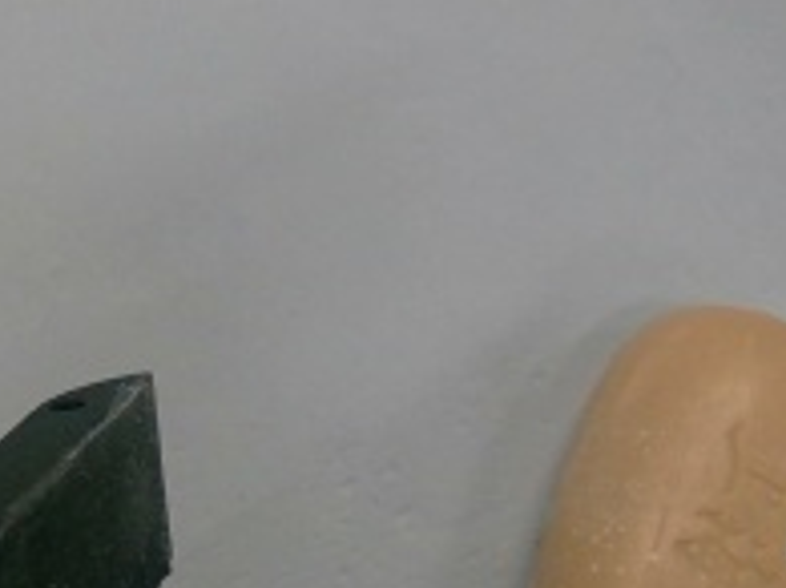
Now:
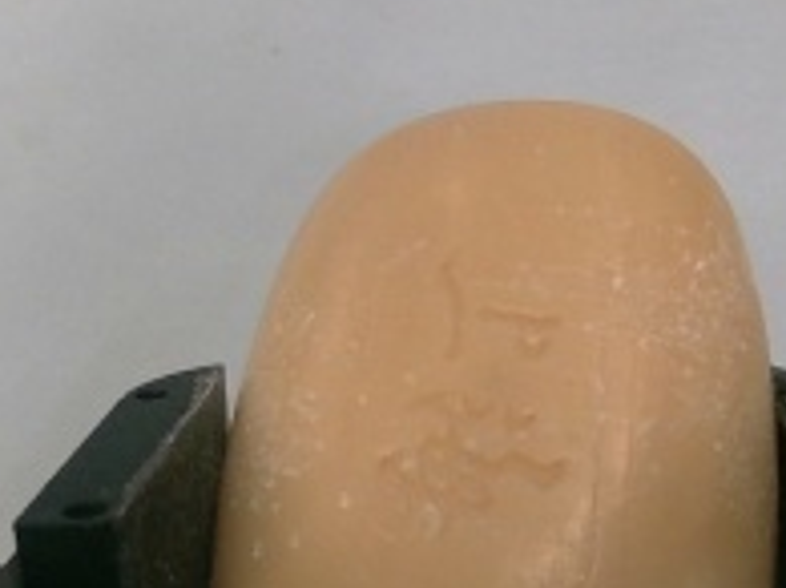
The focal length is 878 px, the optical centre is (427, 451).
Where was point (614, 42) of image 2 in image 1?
out of view
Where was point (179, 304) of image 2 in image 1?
[438, 106]
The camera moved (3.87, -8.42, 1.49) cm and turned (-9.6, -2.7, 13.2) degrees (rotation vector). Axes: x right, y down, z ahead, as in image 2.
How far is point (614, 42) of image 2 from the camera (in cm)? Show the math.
Same point in image 1: out of view, so can't triangulate
Estimated depth: about 18.1 cm
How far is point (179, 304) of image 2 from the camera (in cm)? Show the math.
Same point in image 1: (438, 106)
Lens distortion: small
Without the rotation = (438, 106) rotated by (9.6, 2.7, -13.2) degrees = (378, -74)
Disparity in y = -74 - 304 = -378 px
Pixels from centre = -74 - 451 = -525 px
Depth = (focal length * move down - pixels from centre * move ahead) / disparity = (878 * (-8.42) - (-525) * 1.49) / (-378) = (-7392.76 - (-782.25)) / (-378) = -6610.51 / (-378) = 17.5 cm
